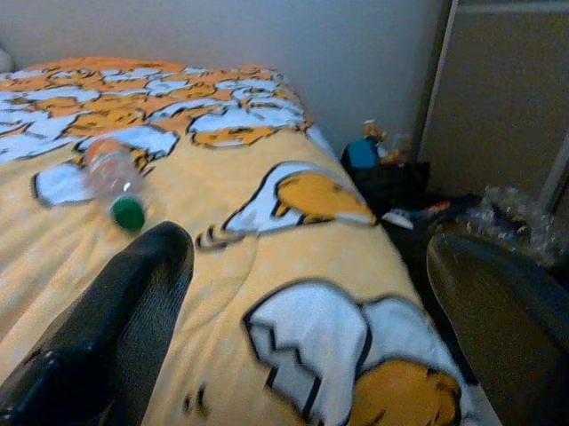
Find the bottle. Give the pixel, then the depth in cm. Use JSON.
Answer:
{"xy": [111, 169], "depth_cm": 37.5}

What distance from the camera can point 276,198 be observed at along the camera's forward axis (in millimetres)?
384

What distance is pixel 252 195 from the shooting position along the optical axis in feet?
1.28

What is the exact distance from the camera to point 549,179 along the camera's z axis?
857 mm

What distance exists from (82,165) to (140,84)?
22.71 inches

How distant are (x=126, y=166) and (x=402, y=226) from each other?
0.72 meters

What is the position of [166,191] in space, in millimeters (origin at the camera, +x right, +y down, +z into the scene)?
(-128, -21, 396)

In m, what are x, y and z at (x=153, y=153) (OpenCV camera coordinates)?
(-0.174, -0.077, 0.485)

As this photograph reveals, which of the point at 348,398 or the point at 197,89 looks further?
the point at 197,89

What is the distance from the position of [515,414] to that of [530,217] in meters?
0.93

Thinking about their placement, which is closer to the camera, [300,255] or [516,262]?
[516,262]

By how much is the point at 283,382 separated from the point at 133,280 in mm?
213

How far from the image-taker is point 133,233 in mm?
328

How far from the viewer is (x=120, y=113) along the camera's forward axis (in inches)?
27.29

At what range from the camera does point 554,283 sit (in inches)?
2.77

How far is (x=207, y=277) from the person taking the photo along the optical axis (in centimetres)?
29.1

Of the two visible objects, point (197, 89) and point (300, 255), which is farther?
point (197, 89)

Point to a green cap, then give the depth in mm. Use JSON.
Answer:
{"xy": [128, 213], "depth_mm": 316}

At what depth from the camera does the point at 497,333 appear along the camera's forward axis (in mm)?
75
